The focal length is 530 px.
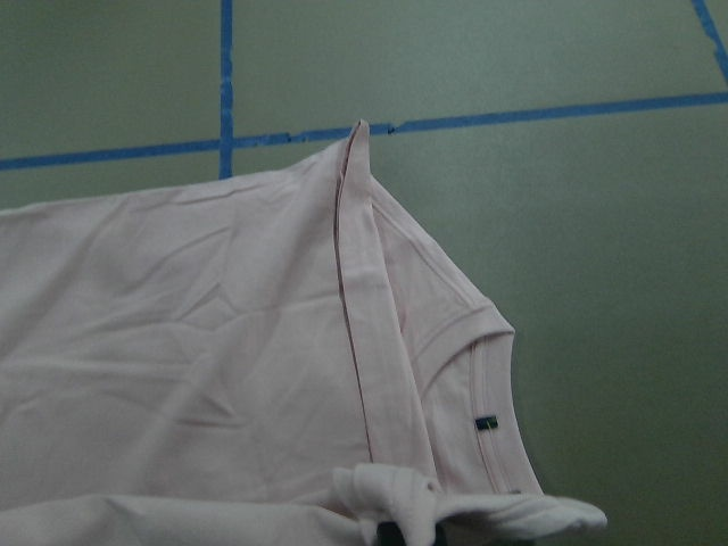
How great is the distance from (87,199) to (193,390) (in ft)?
0.548

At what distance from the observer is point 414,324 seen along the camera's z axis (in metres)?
0.340

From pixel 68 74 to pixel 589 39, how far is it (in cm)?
42.5

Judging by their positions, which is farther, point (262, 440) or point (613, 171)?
point (613, 171)

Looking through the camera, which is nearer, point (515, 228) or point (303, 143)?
point (515, 228)

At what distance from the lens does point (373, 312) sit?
340 millimetres

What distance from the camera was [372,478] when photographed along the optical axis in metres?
0.261

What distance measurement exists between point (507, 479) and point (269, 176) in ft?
0.839

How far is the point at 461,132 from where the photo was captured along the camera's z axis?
15.59 inches

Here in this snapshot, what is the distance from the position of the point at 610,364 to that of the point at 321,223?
0.208m

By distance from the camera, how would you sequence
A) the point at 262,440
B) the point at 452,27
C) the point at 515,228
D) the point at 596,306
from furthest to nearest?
the point at 452,27
the point at 515,228
the point at 596,306
the point at 262,440

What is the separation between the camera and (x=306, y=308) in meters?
0.345

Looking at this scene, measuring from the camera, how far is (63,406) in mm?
328

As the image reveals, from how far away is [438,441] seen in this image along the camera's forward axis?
31.2 cm

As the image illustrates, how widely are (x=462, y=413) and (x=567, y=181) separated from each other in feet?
0.600

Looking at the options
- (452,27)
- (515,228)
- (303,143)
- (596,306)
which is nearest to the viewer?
(596,306)

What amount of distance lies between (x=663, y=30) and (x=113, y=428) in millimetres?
505

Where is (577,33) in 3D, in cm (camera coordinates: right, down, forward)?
(17.3, -19.4, 42.8)

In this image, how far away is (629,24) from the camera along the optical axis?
0.430m

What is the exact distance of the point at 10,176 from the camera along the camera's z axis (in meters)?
0.394

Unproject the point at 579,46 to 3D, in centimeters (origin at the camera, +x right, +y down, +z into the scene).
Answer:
(17.2, -18.1, 42.3)

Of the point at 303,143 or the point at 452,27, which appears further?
the point at 452,27

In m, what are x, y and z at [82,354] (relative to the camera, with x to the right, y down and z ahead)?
(-0.183, 0.054, 0.340)
